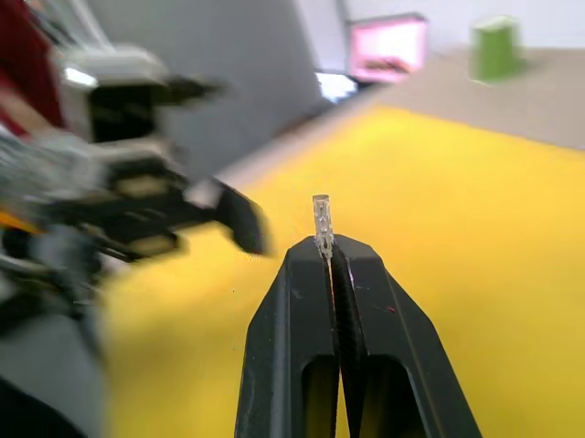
(1) pixel (499, 30) vs pixel (122, 233), which is further away
Solution: pixel (499, 30)
(2) camera distance: pixel (302, 276) less than pixel (62, 78)?
Solution: yes
(3) between pixel (92, 159) and pixel (331, 250) which is further from camera
Solution: pixel (92, 159)
